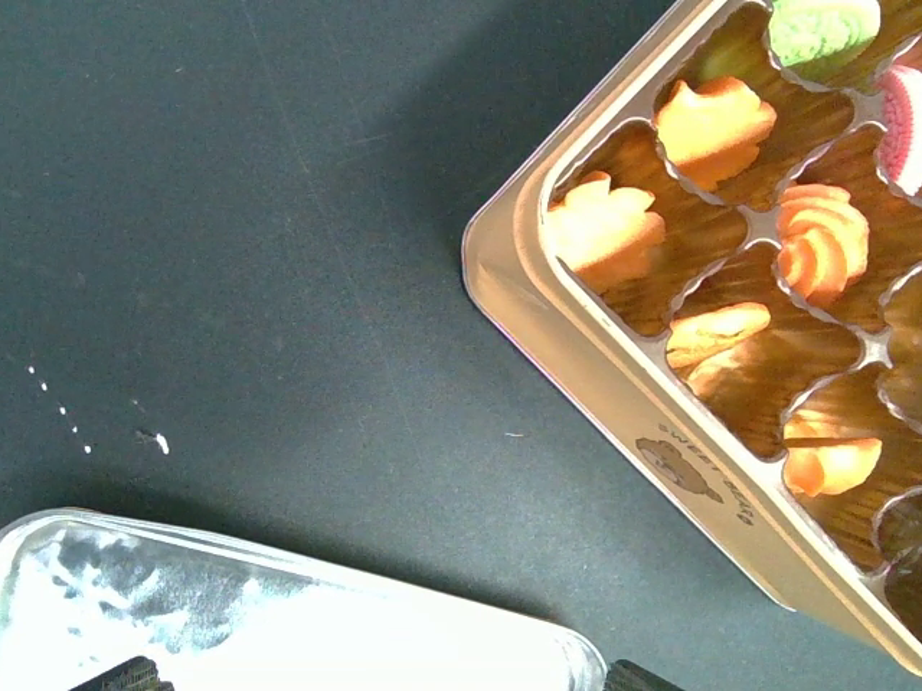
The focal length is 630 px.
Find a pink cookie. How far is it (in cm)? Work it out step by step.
Pixel: (909, 147)
Endpoints: (909, 193), (912, 69)
Span in pixels = sqrt((912 - 909)^2 + (193 - 69)^2) = 124 px
Physical span: about 3.4 cm
Distance = focal length * physical span / span in pixels = 630 * 3.4 / 124 = 17.3 cm
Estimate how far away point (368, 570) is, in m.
0.188
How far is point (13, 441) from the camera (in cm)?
17.1
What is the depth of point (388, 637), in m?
0.185
